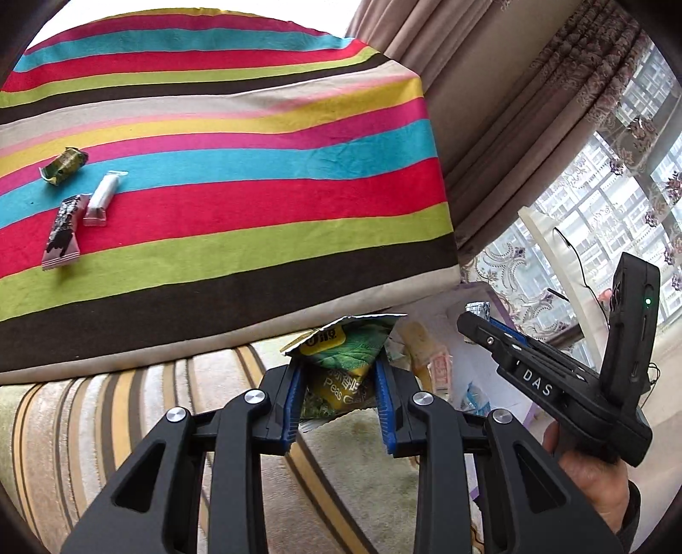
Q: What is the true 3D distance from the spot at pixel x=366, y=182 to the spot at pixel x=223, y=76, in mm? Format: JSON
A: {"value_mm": 341}
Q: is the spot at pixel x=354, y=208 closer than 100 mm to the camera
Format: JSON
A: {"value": false}
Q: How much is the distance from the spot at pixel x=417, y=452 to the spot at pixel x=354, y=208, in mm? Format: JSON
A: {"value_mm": 277}
